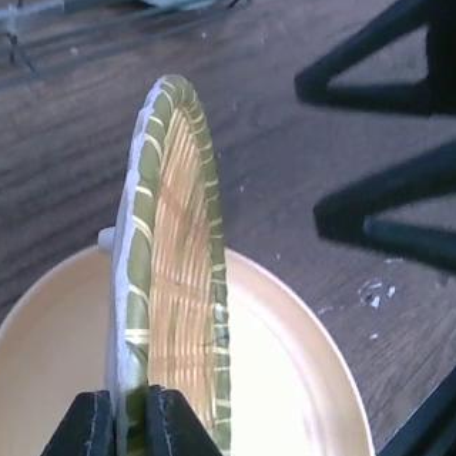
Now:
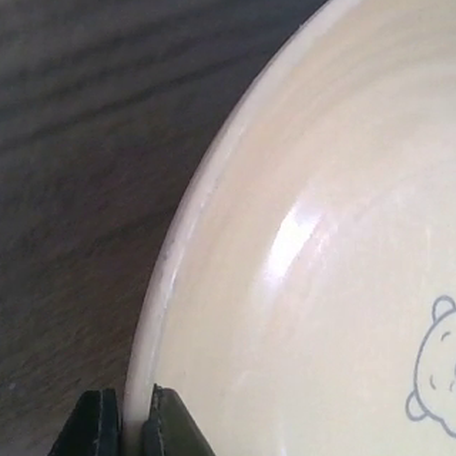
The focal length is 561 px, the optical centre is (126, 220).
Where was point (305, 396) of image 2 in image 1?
hidden
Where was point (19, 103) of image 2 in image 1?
out of view
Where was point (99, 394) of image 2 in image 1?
on the gripper
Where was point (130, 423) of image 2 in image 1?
on the gripper
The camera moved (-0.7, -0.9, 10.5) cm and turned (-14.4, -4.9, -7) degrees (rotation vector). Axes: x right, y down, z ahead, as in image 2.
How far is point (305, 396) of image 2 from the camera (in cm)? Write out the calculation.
Match in image 1: hidden, so can't triangulate
Depth by eye ≈ 12.2 cm
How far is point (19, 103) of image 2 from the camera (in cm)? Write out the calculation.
Match in image 1: out of view, so can't triangulate
Depth by eye ≈ 18.1 cm
